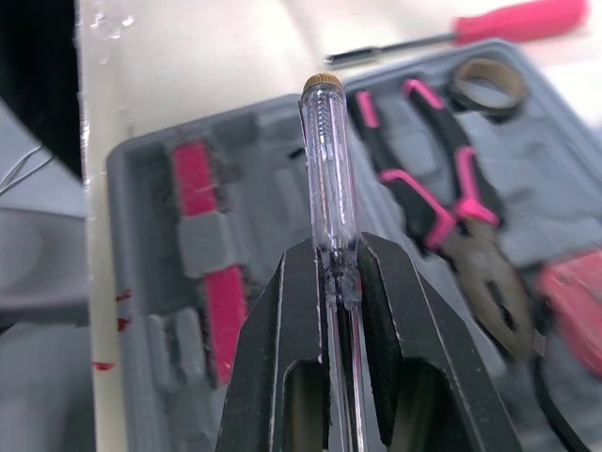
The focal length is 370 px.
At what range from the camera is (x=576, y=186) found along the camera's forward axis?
18.7cm

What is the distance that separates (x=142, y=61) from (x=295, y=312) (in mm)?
266

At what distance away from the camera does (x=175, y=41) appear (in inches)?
10.69

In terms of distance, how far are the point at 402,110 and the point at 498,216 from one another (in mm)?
81

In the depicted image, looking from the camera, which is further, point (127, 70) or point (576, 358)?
point (127, 70)

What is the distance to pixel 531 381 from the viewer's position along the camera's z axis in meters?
0.145

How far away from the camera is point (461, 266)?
0.165 metres

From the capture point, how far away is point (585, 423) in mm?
138

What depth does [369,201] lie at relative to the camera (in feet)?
0.588

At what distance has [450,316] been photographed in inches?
2.55

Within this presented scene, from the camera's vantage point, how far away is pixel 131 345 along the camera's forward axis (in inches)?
6.16

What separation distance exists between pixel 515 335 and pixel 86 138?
264 mm

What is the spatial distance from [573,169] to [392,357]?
191 mm

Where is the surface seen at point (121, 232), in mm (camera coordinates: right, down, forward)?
(-88, 3, 180)

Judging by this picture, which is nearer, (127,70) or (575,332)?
(575,332)

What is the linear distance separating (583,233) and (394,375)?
0.169m

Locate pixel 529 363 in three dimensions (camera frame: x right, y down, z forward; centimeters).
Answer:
(9.2, 5.6, 14.7)

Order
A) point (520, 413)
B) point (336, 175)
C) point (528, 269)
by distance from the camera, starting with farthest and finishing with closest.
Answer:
point (528, 269), point (520, 413), point (336, 175)

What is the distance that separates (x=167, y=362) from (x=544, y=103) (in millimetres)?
239

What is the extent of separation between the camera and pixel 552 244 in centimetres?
17.2

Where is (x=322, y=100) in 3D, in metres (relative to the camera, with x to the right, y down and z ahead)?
(0.006, -0.036, 0.106)

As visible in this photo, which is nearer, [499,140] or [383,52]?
[499,140]

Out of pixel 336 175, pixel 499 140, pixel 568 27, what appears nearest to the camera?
pixel 336 175
